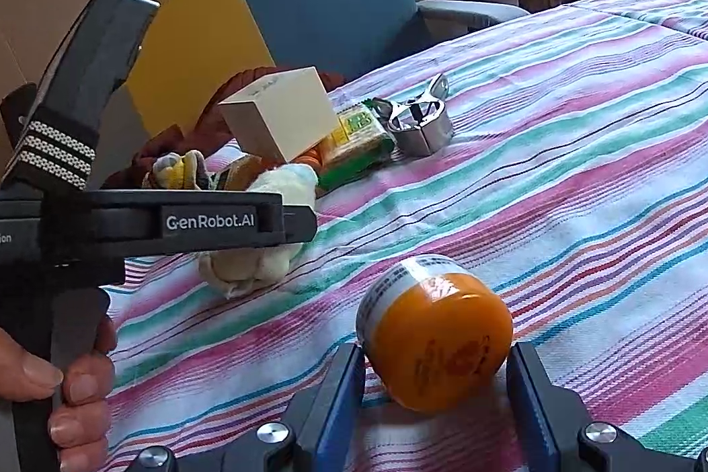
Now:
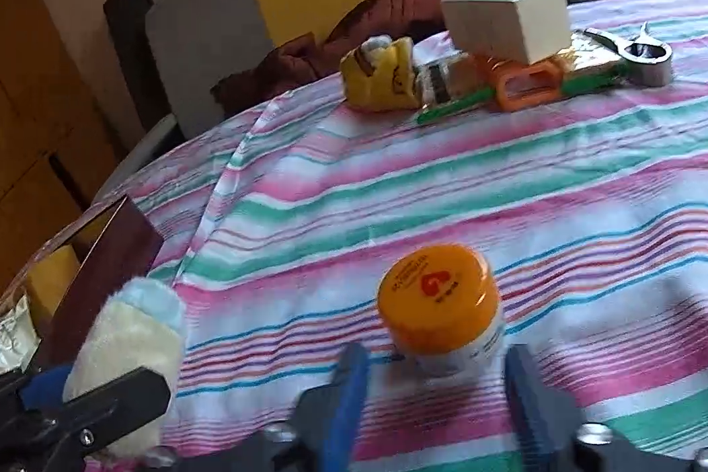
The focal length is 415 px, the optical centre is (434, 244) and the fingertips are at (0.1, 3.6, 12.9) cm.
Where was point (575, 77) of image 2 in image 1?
[334, 167]
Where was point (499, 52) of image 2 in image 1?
[265, 152]
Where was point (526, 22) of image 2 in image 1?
[271, 122]
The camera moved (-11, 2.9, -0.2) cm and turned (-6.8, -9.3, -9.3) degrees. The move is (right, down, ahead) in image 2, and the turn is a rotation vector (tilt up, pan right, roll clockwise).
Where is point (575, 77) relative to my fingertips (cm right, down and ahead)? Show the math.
In image 1: (334, 167)
Lens distortion: too large to triangulate
Depth ≈ 26.3 cm
Right of the camera ≈ 10.0 cm
Down from the camera ≈ -11.7 cm
Offset = (right, down, depth) − fingertips = (10.0, -11.7, 26.3) − (0.1, 3.6, 12.9) = (9.9, -15.3, 13.4) cm
Between the fingers? no
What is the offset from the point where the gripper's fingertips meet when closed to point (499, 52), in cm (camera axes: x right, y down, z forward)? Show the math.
In image 1: (265, 152)
Lens distortion: too large to triangulate
Depth ≈ 28.4 cm
Right of the camera ≈ 4.9 cm
Down from the camera ≈ -14.4 cm
Offset = (right, down, depth) − fingertips = (4.9, -14.4, 28.4) − (0.1, 3.6, 12.9) = (4.8, -18.0, 15.5) cm
Between the fingers? no
